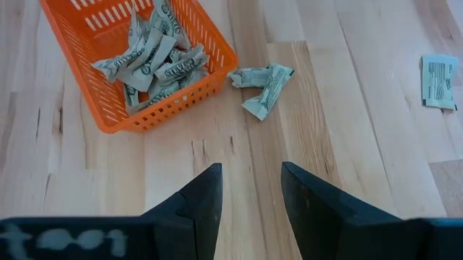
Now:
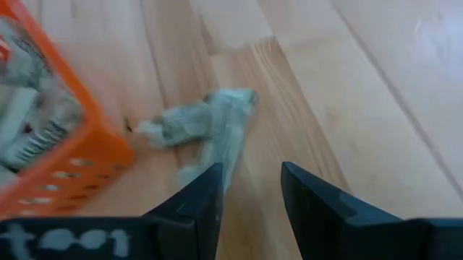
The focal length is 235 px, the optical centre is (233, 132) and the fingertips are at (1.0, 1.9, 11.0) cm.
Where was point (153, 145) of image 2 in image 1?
[233, 85]
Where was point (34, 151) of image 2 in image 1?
[176, 72]
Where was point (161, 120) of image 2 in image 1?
[240, 73]
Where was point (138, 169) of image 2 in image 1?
[219, 96]
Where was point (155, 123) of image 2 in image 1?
[236, 73]
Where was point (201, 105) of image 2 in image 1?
[263, 69]
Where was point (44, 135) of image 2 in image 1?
[185, 65]
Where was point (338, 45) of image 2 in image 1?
[340, 56]
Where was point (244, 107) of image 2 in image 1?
[286, 76]
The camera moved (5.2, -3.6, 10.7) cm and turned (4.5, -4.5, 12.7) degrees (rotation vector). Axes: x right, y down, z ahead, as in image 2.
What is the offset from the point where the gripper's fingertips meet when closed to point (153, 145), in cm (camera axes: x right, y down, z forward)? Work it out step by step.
Same point in image 1: (233, 85)
Lens distortion: small
Corrected for the turn = (233, 85) rotated by (-4.5, 4.5, -12.7) degrees = (243, 103)
Disparity in x = 243 - 153 = 90 px
Pixels from centre = 243 - 233 = 10 px
Depth = (focal length * move right - pixels from centre * move ahead) / disparity = (235 * 5.2 - 10 * 10.7) / 90 = (1222 - 107) / 90 = 1115 / 90 = 12.4 cm
Right of the camera = (x - centre x) * depth / focal length = (153 - 233) * 12.4 / 235 = -4.2 cm
Down from the camera = (y - centre y) * depth / focal length = (145 - 132) * 12.4 / 235 = 0.7 cm
Offset = (right, down, depth) - fingertips = (-4.2, 0.7, 12.4) - (1.0, 1.9, 11.0) = (-5.2, -1.2, 1.4) cm
Between the fingers? no
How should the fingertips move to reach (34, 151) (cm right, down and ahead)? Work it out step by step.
Same point in image 1: (176, 72)
Lens distortion: small
Corrected for the turn = (176, 72) rotated by (-4.5, 4.5, -12.7) degrees = (186, 103)
Disparity in x = 186 - 34 = 152 px
Pixels from centre = 186 - 233 = -47 px
Depth = (focal length * move right - pixels from centre * move ahead) / disparity = (235 * 5.2 - (-47) * 10.7) / 152 = (1222 - (-502.9)) / 152 = 1724.9 / 152 = 11.3 cm
Right of the camera = (x - centre x) * depth / focal length = (34 - 233) * 11.3 / 235 = -9.6 cm
Down from the camera = (y - centre y) * depth / focal length = (151 - 132) * 11.3 / 235 = 0.9 cm
Offset = (right, down, depth) - fingertips = (-9.6, 0.9, 11.3) - (1.0, 1.9, 11.0) = (-10.6, -1.0, 0.3) cm
Between the fingers? no
